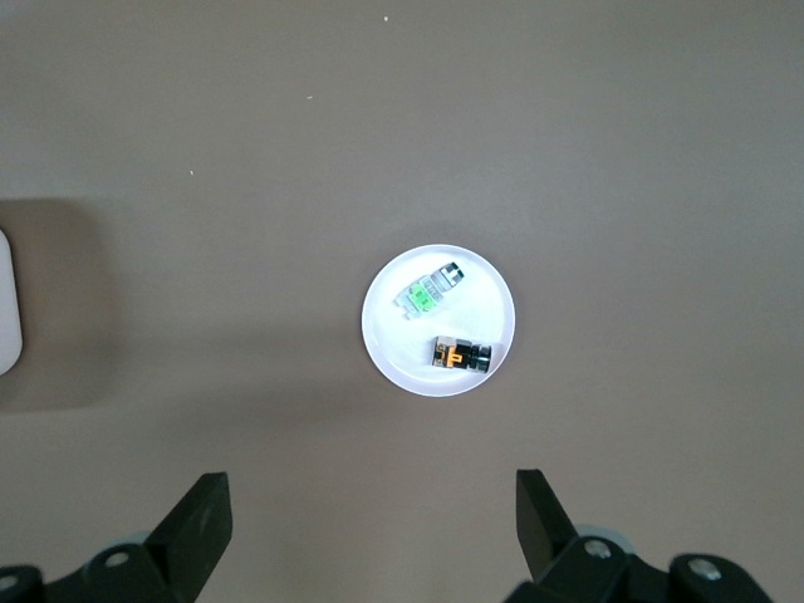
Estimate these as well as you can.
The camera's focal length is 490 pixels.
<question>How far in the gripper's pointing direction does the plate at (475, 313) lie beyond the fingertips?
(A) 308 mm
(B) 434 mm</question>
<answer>(B) 434 mm</answer>
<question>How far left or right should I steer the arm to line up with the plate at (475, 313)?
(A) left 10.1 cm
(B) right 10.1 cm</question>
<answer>(B) right 10.1 cm</answer>
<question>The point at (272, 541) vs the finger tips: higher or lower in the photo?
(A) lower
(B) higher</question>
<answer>(A) lower</answer>
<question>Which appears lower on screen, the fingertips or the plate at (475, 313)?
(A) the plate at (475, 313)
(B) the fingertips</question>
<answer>(B) the fingertips</answer>
